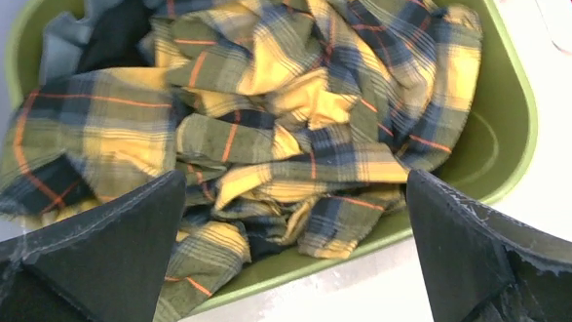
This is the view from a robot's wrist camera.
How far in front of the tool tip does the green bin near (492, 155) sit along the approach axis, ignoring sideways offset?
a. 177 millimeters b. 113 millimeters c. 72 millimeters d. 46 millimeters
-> b
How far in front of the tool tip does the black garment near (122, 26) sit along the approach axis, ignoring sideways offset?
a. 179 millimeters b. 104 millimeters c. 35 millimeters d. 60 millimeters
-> a
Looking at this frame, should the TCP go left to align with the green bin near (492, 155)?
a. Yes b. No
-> b
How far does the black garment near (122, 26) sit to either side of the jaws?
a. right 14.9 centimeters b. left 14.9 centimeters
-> b
